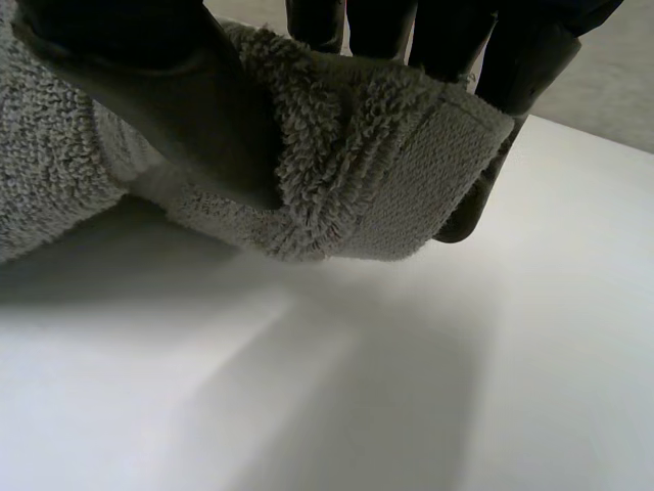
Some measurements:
nearer the camera, point [146, 385] or point [647, 312]:
point [146, 385]
point [546, 219] z-depth:
30.9 cm
line length point [647, 312] to point [543, 190]:
14.7 cm
larger camera distance point [543, 190] or point [243, 401]:
point [543, 190]
viewer distance to point [182, 398]:
16.6 cm
real distance point [146, 385] to point [182, 398]:
1.7 cm
dist point [614, 84] to point [546, 219]:
33.0 cm
